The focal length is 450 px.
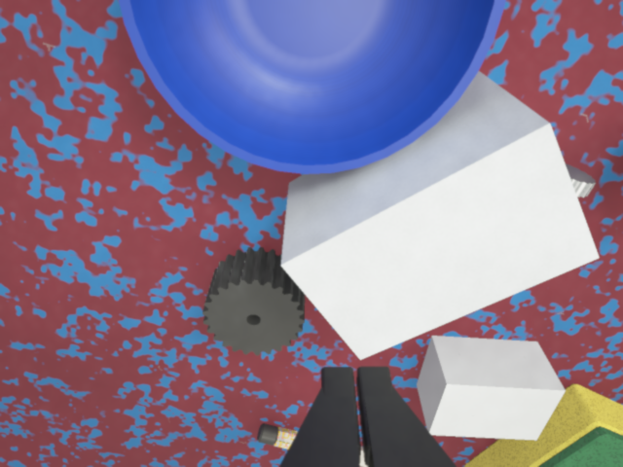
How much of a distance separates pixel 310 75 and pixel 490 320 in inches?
5.81

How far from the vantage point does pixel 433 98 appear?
138 mm

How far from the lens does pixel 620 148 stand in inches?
6.83

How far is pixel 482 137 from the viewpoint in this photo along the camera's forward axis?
124 millimetres

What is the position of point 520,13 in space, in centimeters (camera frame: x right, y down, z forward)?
(6.9, -7.3, 14.8)

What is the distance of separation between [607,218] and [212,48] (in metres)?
0.172

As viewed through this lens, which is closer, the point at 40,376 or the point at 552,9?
the point at 552,9

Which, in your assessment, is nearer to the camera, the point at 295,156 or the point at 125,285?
the point at 295,156

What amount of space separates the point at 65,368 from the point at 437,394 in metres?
0.193

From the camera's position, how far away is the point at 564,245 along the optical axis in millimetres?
131

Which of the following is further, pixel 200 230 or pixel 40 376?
pixel 40 376

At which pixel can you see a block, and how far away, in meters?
[437, 224], 0.127 meters

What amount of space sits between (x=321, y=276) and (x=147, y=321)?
124mm

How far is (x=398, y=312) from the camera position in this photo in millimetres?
145

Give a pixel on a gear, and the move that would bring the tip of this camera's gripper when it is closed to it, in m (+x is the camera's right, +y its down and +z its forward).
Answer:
(250,295), offset (-0.037, -0.015, 0.056)

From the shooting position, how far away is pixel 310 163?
0.146 m

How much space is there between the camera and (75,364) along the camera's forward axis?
23.9 cm

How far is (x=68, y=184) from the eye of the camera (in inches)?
7.16

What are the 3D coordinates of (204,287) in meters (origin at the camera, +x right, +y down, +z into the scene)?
(-0.050, 0.025, 0.211)
